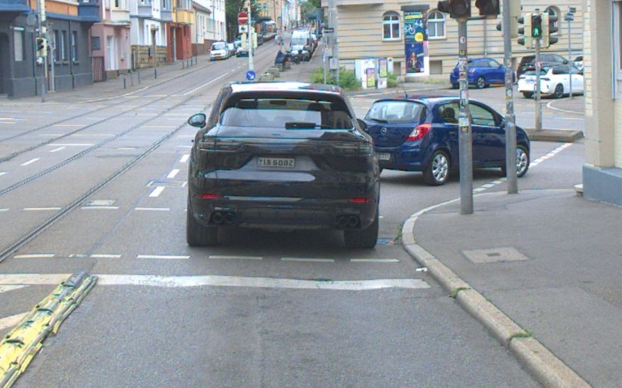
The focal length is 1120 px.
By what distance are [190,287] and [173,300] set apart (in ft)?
1.07

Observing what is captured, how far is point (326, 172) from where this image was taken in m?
10.6

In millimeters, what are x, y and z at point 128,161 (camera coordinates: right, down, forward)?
(-3636, -611, 22273)

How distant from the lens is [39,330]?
23.8ft

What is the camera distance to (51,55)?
64437 mm

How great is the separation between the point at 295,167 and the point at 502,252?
2.13 meters

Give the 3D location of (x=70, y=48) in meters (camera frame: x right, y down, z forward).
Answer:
(-14.91, -8.61, 68.85)

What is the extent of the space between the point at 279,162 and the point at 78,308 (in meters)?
2.99

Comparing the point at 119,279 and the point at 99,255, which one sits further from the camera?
the point at 99,255

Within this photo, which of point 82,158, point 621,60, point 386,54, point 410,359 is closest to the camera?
point 410,359

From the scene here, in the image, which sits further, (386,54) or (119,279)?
(386,54)

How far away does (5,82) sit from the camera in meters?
56.6

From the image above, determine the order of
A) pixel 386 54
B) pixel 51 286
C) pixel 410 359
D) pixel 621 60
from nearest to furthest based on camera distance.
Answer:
pixel 410 359 < pixel 51 286 < pixel 621 60 < pixel 386 54

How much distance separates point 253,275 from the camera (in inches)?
391

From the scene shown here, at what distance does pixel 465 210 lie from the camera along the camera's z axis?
1465 cm

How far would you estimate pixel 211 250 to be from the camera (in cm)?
1136

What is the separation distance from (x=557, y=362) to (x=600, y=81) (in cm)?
874

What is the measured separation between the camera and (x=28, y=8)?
184 ft

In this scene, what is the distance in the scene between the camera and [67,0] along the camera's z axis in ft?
224

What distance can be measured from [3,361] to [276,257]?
4.85 meters

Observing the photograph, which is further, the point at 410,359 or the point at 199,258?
the point at 199,258

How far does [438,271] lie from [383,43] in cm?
5859

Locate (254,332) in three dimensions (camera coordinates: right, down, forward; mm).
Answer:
(-379, 865, 7476)
